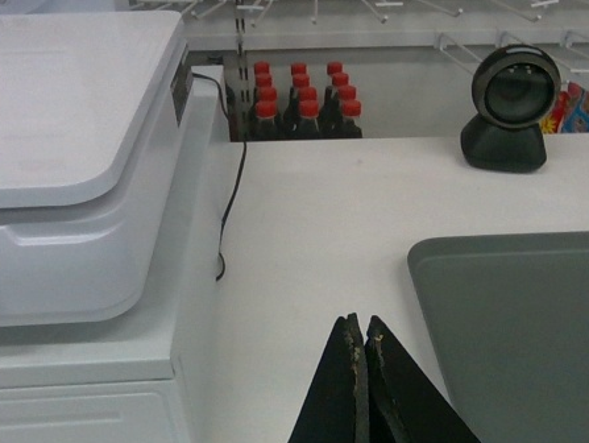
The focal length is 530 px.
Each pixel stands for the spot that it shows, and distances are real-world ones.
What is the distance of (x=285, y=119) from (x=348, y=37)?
27.7 cm

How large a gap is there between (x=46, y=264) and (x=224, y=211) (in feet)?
1.013

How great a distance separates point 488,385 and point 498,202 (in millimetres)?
249

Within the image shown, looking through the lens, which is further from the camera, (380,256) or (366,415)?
(380,256)

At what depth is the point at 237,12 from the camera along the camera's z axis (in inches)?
38.91

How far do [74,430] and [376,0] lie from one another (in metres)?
0.927

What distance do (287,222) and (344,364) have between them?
1.473 feet

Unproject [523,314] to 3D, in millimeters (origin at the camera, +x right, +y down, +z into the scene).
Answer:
(178, 72, 411)

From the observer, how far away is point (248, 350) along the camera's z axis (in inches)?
15.39

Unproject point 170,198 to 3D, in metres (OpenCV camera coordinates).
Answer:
(-0.082, -0.015, 0.358)

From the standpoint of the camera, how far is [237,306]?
43.1 cm

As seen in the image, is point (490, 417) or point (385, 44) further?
point (385, 44)

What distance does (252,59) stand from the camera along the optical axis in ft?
3.414

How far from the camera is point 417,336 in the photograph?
0.399 metres

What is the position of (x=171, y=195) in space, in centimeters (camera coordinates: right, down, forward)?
(-8.2, -1.7, 36.0)

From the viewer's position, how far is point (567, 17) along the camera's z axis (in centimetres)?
102.1

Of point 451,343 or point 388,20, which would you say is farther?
point 388,20

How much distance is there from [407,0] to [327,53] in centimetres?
17.7

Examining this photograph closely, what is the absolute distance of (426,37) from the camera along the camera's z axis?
3.375ft

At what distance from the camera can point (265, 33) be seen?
3.324 ft

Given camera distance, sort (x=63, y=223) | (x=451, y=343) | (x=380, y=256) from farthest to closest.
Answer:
(x=380, y=256)
(x=451, y=343)
(x=63, y=223)

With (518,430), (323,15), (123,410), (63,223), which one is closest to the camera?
(63,223)

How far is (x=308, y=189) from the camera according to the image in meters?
0.584
